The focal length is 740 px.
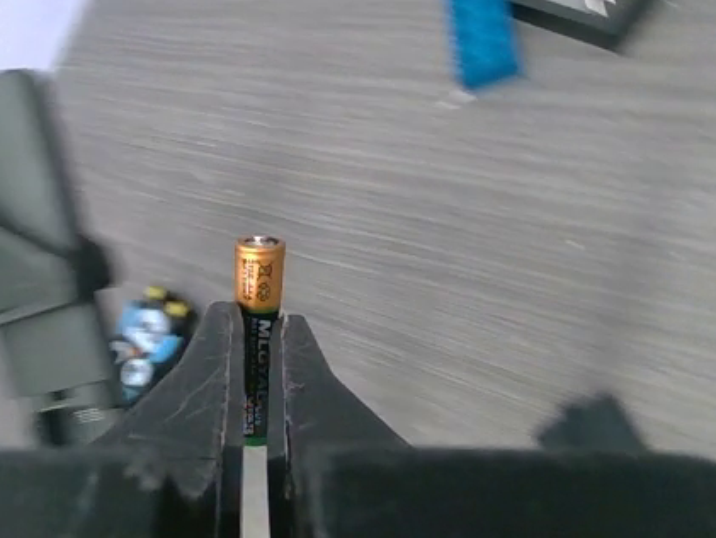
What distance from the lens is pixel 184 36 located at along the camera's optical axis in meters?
0.586

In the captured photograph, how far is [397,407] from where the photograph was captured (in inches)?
14.98

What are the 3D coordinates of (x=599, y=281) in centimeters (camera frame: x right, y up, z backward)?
(11.0, -0.6, -35.3)

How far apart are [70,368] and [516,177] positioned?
25.9 centimetres

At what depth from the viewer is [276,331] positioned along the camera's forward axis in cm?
13.1

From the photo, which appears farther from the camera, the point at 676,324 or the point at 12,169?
the point at 676,324

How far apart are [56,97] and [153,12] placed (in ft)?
0.411

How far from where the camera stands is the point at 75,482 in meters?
0.032

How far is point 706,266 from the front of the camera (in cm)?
33.4

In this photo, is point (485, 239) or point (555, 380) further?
point (485, 239)

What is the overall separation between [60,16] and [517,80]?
0.511 metres

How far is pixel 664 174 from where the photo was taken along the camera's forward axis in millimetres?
356

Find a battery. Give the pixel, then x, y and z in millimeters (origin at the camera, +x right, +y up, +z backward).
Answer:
(259, 276), at (-18, -1, -132)

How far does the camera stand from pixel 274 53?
522 millimetres

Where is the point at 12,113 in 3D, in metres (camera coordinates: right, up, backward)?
(-0.102, 0.046, -0.206)

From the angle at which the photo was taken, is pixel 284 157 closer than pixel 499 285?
No

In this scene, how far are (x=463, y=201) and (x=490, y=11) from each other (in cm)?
10.9

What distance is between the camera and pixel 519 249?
0.378m
